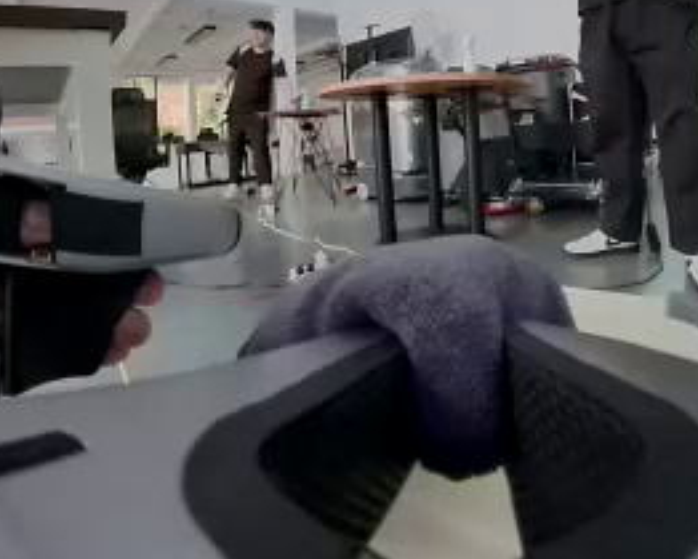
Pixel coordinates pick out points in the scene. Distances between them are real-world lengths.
| spatial distance the spot at pixel 504,227 to the spot at pixel 201,206 | 199 cm |
| sensor-to-spot at pixel 504,227 distance | 196 cm |
| measured distance the spot at pixel 414,147 to the spot at pixel 691,161 | 191 cm |
| range to the spot at pixel 424,155 | 259 cm |
| deeper of the spot at pixel 659,198 and the spot at pixel 672,214 | the spot at pixel 659,198 |
| the spot at pixel 414,147 z-depth | 261 cm |
